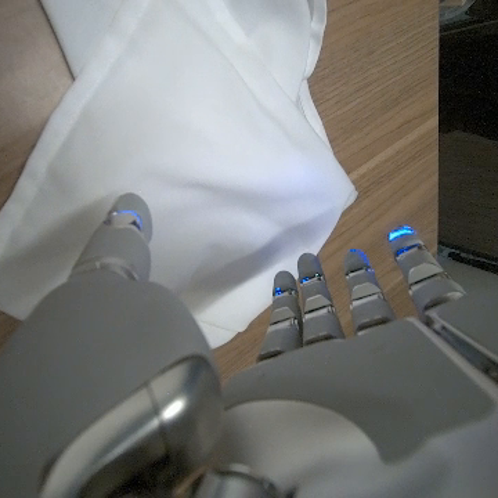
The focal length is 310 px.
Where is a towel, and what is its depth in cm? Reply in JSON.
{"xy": [195, 125], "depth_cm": 19.3}
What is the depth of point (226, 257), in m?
0.230
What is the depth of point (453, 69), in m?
0.761
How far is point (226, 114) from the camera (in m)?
0.197
